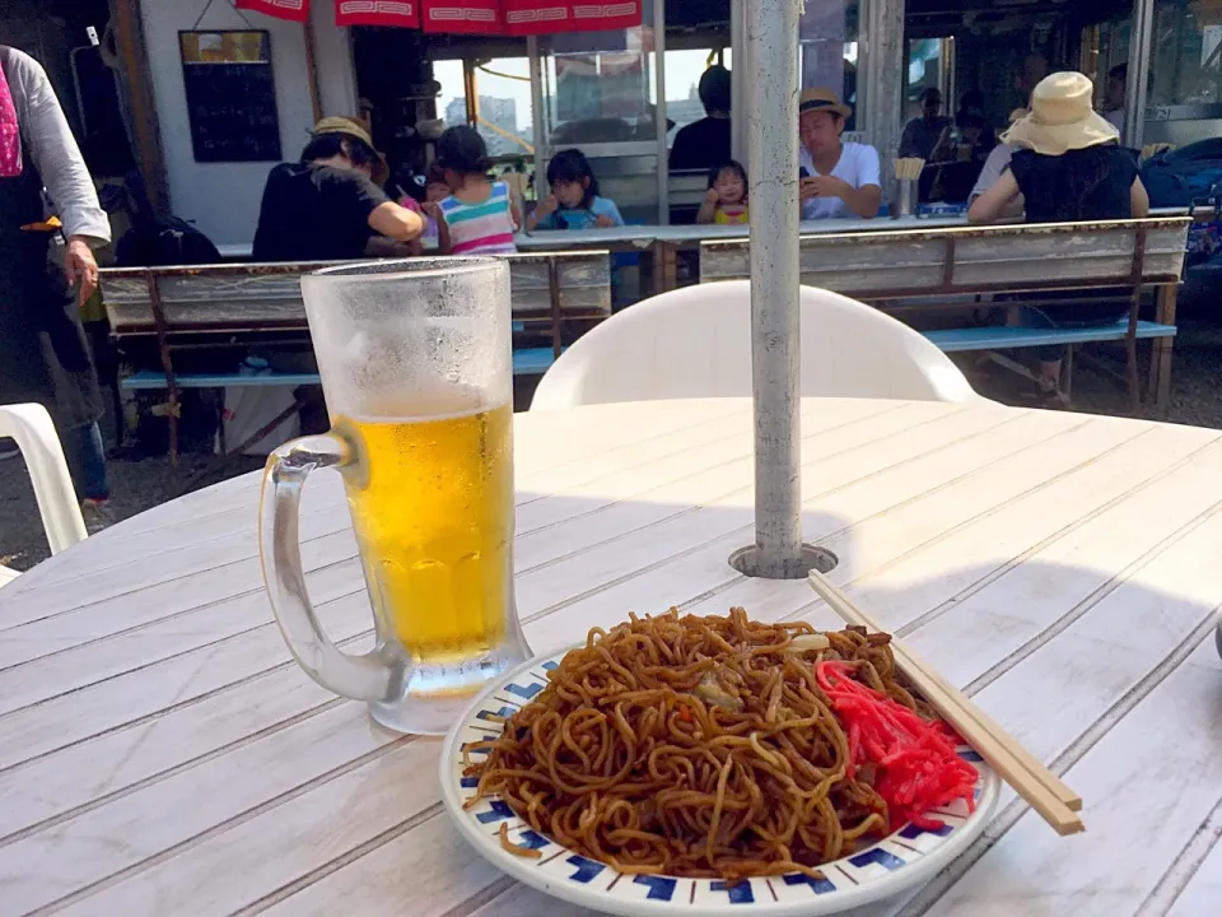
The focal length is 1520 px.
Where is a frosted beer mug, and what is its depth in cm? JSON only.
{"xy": [409, 484], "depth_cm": 60.1}
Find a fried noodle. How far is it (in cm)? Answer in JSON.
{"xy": [695, 750], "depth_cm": 56.1}
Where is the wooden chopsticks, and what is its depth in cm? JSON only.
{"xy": [973, 725], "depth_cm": 56.9}
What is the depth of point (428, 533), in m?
0.606
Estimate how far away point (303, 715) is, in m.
0.624
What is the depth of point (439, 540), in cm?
60.7
